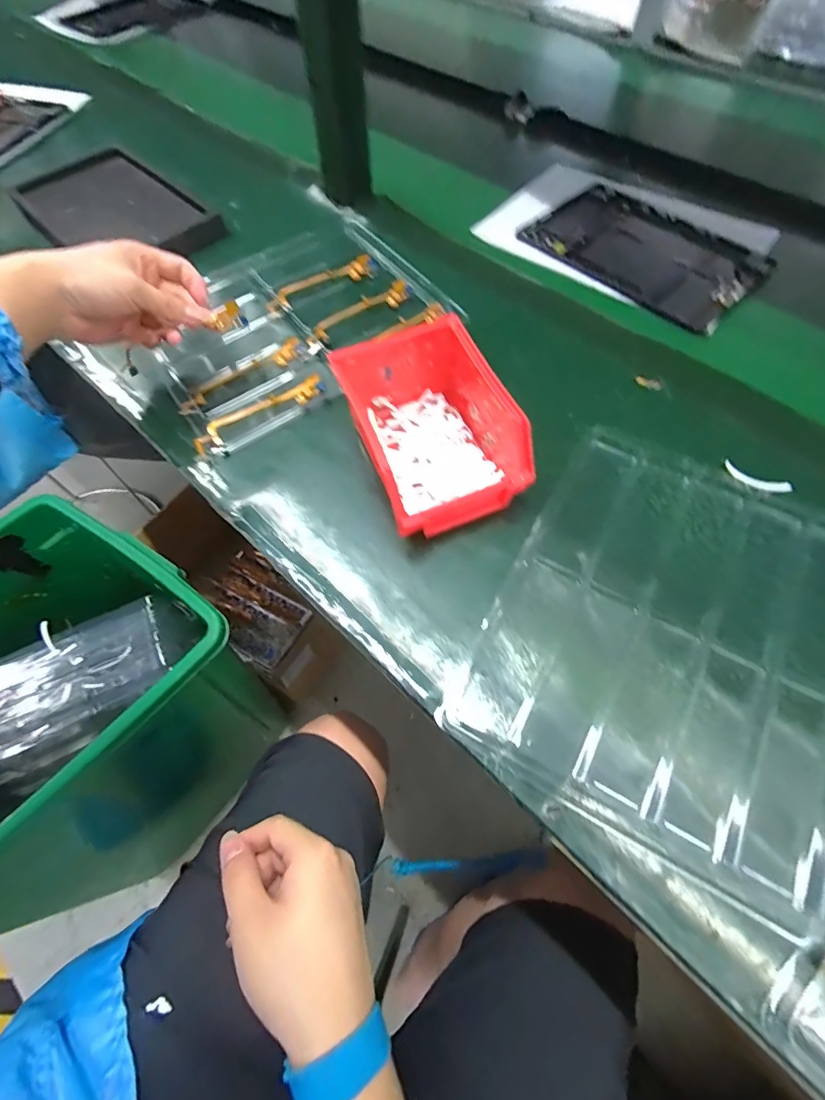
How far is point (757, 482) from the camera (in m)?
0.363
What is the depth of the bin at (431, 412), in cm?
35.8
